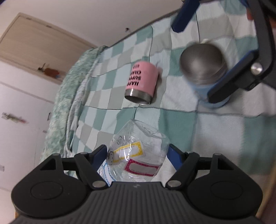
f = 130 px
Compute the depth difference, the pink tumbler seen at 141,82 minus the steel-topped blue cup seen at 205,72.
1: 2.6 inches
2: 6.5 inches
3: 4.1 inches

2

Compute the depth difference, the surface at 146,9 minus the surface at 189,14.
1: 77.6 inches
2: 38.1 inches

2

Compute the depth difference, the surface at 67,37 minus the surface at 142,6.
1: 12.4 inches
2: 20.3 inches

2

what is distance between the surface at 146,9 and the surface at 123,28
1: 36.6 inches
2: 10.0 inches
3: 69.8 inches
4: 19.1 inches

4

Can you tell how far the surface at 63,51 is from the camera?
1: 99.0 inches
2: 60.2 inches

2

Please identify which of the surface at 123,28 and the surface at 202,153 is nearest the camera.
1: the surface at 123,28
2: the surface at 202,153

2

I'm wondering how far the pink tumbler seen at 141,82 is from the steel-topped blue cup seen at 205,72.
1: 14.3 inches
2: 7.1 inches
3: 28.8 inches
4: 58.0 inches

2

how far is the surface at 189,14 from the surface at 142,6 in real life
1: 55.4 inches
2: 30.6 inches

1

